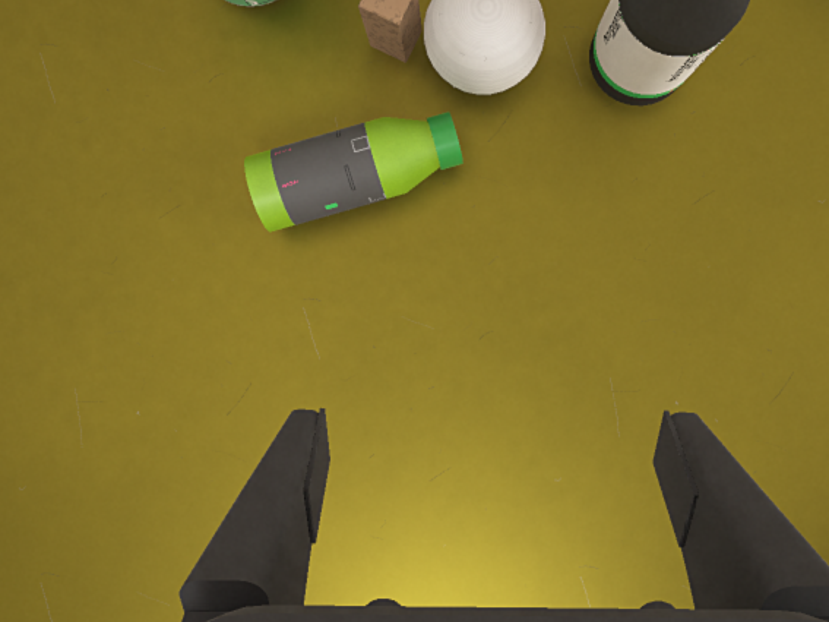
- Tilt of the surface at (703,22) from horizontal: 59°
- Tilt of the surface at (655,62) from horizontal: 90°
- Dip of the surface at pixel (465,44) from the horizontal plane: 37°
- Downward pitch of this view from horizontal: 87°
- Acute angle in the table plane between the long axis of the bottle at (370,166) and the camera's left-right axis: 16°
